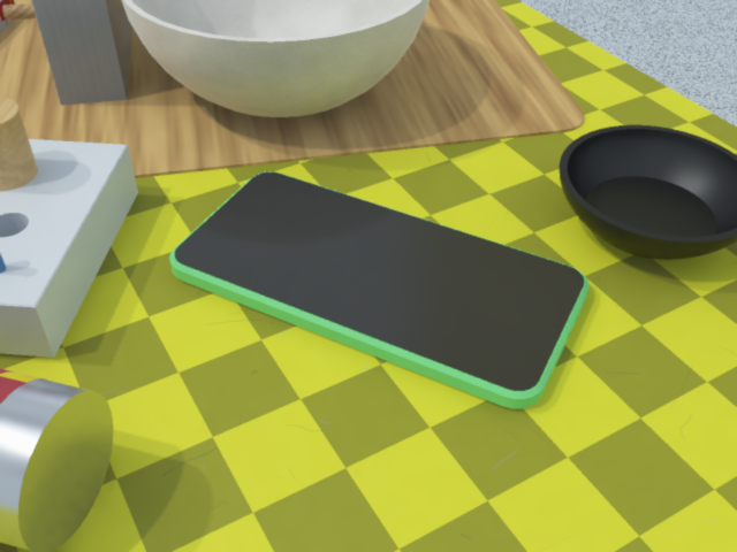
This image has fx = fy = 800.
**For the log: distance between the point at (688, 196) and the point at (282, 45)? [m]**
0.183

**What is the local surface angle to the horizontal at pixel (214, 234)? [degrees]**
0

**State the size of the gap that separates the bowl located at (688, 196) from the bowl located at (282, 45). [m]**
0.088

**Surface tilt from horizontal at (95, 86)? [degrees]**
90

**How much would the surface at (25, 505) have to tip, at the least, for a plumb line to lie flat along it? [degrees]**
0

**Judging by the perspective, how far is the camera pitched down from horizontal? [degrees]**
42

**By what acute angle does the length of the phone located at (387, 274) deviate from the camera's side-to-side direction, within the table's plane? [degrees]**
27

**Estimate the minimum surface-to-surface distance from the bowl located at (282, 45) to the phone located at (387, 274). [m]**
0.032

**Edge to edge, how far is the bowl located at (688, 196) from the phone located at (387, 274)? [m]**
0.018

